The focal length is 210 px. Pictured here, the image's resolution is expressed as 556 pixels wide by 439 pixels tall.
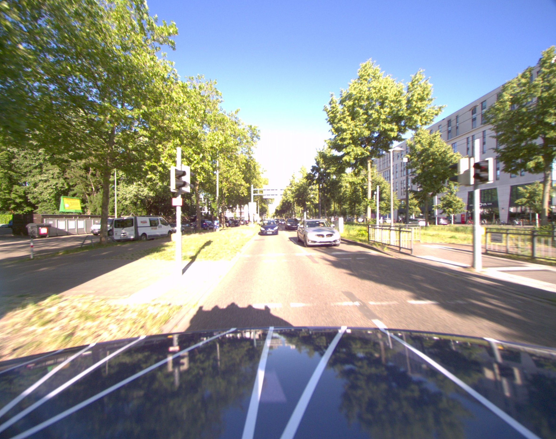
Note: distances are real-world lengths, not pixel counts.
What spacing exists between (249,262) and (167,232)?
12943 millimetres

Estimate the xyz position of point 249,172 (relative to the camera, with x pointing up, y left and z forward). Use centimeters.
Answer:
(858, 528, 3862)

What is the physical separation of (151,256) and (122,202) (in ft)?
98.0

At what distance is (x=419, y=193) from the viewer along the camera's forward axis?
22479mm

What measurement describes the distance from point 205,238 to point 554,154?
22.6 metres

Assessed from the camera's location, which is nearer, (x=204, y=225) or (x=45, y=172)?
(x=204, y=225)

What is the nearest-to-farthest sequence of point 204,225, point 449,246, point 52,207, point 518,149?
point 449,246 < point 518,149 < point 204,225 < point 52,207

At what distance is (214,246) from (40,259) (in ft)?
26.5

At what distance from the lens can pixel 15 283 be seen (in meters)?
5.38

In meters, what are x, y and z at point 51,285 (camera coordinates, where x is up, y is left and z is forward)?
(-1.67, 5.71, 5.22)

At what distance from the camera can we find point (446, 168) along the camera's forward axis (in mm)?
20868

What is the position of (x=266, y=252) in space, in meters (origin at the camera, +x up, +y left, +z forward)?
(-1.61, 0.58, 10.43)

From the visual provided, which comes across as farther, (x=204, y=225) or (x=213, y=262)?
(x=204, y=225)

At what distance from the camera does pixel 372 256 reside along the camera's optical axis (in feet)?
29.0

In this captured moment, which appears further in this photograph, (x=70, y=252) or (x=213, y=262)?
(x=70, y=252)

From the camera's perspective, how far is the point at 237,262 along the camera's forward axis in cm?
850

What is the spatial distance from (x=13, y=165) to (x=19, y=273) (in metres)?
43.6

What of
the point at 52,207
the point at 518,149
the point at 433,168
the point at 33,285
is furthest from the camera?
the point at 52,207

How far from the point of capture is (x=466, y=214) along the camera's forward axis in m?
47.5

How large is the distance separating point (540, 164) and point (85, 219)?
4119 centimetres

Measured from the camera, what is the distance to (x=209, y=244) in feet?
41.2

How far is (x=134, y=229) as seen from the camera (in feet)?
47.1

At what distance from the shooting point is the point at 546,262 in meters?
6.52
